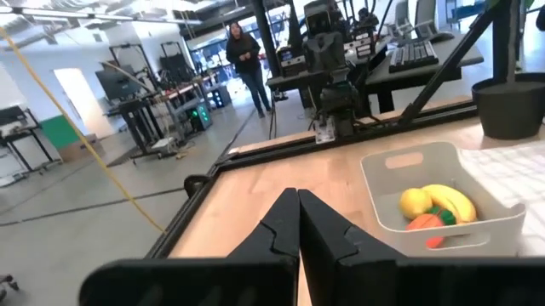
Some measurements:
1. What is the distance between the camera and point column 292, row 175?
About 0.659 metres from the camera.
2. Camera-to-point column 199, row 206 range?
It's 0.654 metres away.
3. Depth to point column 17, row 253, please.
2.949 metres.
